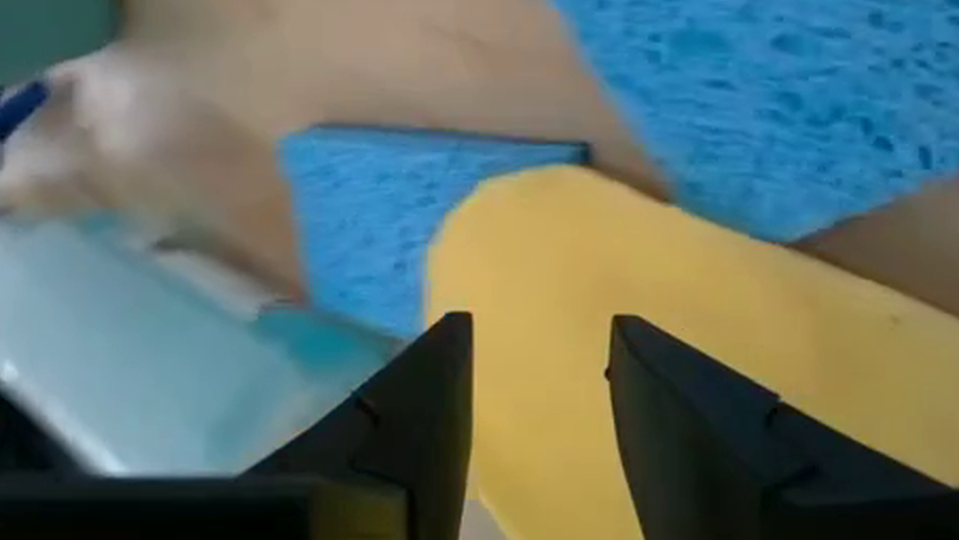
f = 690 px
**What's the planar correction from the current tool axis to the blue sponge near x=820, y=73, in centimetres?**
Right 4.9 cm, up 3.8 cm

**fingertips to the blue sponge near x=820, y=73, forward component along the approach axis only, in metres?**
Approx. 0.026 m

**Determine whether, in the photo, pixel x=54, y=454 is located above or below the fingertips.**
Below

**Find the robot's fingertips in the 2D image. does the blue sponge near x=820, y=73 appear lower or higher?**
Higher

